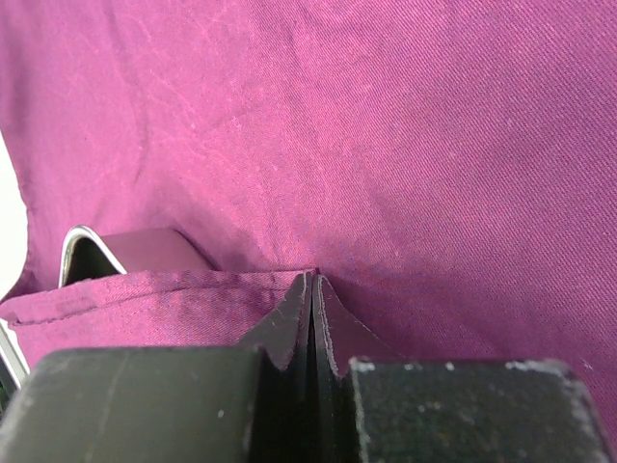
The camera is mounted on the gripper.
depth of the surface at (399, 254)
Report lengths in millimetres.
127 mm

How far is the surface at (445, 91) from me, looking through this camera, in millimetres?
110 mm

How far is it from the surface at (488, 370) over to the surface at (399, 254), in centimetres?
9.6 cm

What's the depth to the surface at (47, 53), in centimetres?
26.7 cm

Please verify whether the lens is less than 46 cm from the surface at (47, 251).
yes

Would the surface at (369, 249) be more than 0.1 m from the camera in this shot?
yes

